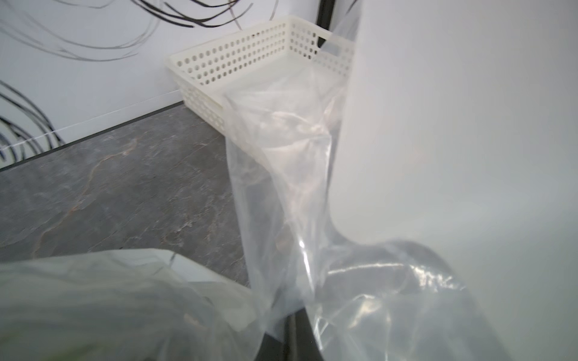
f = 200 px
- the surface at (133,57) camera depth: 33 cm
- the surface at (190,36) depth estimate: 37 cm
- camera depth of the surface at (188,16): 35 cm
